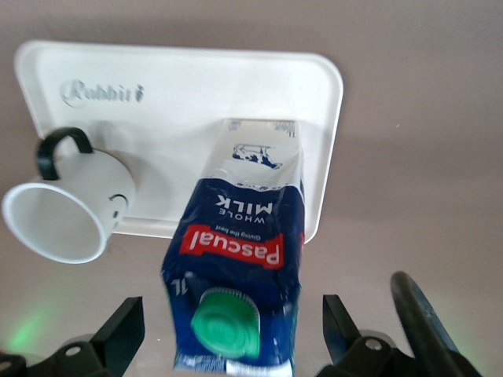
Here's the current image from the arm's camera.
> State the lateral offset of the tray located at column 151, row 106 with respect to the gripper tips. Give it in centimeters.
9.1cm to the left.
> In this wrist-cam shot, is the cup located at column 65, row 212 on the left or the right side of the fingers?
Left.
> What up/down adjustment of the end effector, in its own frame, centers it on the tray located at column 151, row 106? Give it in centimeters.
12.7cm up.
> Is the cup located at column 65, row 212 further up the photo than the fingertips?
Yes.
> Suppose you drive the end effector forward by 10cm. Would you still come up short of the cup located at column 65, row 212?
Yes.
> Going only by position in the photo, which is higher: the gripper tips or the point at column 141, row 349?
The gripper tips.
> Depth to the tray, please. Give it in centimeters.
Roughly 30.7cm.
